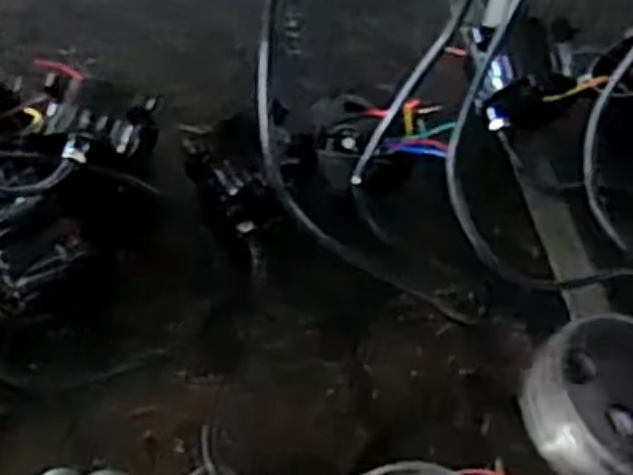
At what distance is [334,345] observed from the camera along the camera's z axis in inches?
28.62

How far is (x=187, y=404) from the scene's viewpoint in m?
0.701

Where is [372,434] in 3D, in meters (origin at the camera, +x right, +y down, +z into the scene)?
(0.042, 0.150, 0.685)

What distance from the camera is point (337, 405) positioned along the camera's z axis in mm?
710

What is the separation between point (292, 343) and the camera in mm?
729

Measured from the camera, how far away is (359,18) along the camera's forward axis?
3.057 ft

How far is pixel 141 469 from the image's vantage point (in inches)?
25.74

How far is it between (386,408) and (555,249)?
213 millimetres

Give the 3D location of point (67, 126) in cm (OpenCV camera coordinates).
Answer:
(-19.6, -8.6, 72.6)

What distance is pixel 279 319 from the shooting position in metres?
0.732

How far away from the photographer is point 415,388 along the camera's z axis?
71.1 centimetres

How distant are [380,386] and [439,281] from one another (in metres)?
0.103

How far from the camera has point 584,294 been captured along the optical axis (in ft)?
2.465

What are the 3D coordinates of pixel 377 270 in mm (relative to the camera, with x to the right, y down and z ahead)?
(48, 27, 739)

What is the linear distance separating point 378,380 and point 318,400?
5.0 cm

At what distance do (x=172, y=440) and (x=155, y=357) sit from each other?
3.11 inches

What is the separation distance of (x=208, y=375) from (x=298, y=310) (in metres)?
0.090

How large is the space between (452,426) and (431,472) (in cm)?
23.4
